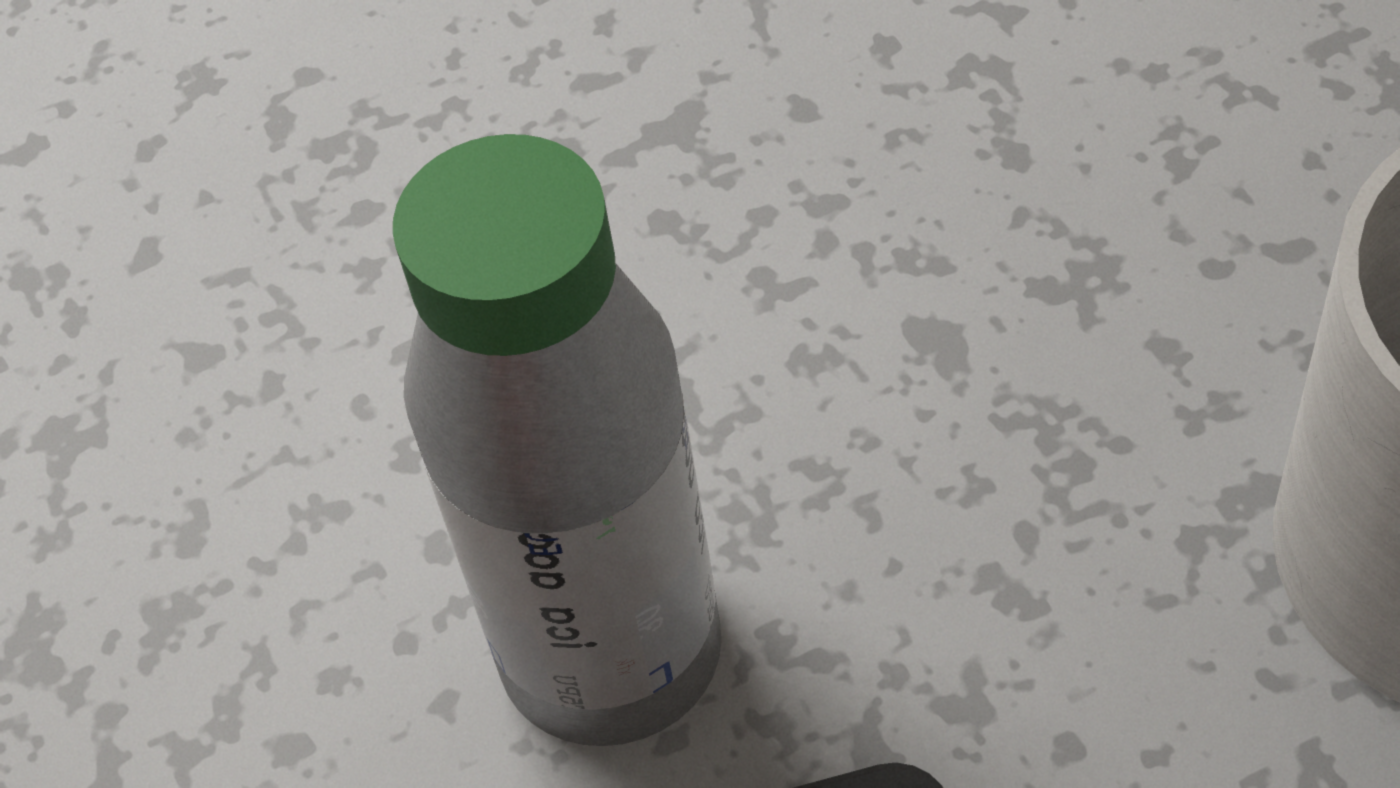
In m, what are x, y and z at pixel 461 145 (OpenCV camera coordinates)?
(-0.034, -0.036, 0.309)

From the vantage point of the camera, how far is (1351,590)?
36.9 cm

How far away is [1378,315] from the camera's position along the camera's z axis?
387 mm

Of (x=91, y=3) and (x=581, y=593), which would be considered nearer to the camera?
(x=581, y=593)

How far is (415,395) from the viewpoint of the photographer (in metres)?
0.324

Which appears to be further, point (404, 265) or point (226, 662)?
point (226, 662)

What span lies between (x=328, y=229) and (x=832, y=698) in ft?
0.519

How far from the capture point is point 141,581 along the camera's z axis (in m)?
0.421

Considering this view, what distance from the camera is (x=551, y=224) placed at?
11.78 inches

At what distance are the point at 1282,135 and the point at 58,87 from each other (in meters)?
0.277

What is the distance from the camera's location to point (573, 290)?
0.977 ft

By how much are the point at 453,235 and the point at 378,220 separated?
173 mm

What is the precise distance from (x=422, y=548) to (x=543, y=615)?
0.073 m

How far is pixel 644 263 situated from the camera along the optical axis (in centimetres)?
45.5

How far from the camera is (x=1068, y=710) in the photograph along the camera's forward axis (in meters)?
0.388

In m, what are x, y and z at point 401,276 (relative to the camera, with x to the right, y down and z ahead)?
(-0.064, -0.025, 0.459)
